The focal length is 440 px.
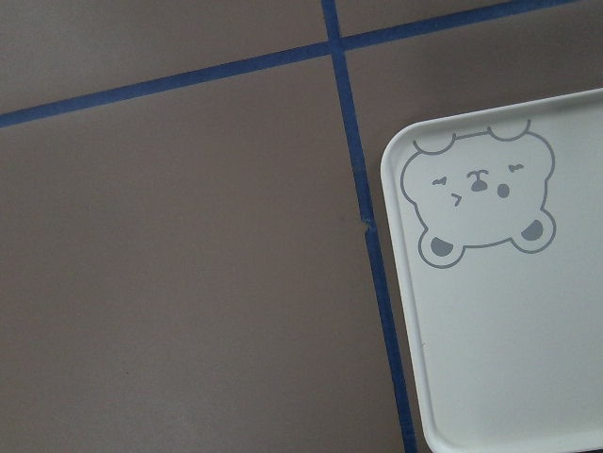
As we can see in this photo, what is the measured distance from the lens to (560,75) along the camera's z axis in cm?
31.9

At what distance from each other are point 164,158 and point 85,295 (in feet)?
0.427

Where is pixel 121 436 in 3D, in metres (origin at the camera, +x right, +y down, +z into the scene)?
(-0.151, 0.173, 0.365)

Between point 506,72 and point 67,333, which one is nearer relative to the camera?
point 506,72

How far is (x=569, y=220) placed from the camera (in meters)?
0.327

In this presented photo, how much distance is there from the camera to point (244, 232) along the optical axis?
1.128ft

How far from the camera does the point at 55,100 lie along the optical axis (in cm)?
34.2

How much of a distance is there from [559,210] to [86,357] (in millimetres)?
390

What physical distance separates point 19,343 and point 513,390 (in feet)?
1.318

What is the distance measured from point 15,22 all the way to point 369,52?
275mm

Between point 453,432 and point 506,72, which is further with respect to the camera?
point 453,432

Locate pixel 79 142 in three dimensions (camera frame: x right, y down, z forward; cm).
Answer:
(-17.5, -6.8, 34.4)

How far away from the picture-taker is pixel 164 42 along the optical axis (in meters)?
0.333

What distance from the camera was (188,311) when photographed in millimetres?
352

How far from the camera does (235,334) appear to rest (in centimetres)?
35.2

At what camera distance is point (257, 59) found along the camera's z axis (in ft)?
1.084

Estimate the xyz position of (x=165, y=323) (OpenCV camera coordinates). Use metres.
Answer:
(-0.110, 0.076, 0.354)

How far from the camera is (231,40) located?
0.330 meters

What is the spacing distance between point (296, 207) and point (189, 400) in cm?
18.1

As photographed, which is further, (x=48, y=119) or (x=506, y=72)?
(x=48, y=119)

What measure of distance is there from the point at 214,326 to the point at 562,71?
32.6cm
